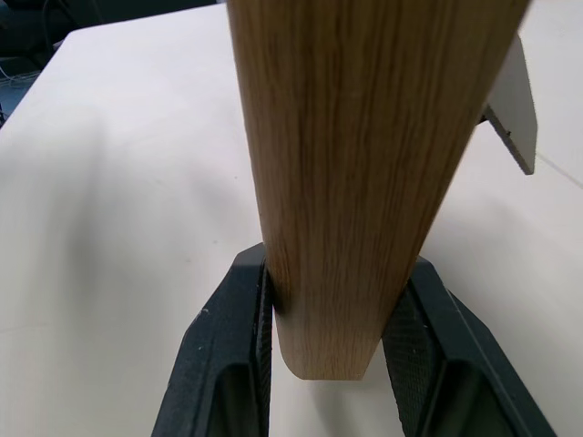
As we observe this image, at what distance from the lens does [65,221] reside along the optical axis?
223 mm

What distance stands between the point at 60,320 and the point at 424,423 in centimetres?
16.9

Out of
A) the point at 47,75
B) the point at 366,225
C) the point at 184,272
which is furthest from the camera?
the point at 47,75

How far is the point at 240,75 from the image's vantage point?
0.161 feet

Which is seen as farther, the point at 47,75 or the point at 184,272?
the point at 47,75

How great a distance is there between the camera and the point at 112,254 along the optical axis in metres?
0.20

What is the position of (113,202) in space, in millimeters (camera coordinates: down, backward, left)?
(-10, -231, 112)

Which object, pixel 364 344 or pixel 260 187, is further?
pixel 364 344

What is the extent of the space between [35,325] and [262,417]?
0.16m

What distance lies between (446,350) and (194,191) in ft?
0.64

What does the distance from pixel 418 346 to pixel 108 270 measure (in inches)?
6.79

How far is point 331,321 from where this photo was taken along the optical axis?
0.256 feet

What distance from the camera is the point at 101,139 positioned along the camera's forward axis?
29.4 centimetres

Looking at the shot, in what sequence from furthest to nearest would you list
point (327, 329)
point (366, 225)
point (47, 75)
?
point (47, 75) → point (327, 329) → point (366, 225)

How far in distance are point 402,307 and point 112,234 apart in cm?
18.7

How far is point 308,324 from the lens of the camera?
0.08 m

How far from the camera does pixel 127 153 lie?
27.3 centimetres

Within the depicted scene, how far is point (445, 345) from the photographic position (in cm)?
5.8

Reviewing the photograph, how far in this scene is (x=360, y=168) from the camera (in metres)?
0.05

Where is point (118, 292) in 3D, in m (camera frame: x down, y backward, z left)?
(0.037, -0.178, 0.084)

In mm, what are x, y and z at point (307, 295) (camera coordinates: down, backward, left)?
(15, -71, -4)

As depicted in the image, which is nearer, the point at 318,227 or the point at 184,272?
the point at 318,227

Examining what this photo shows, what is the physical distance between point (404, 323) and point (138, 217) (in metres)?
0.19
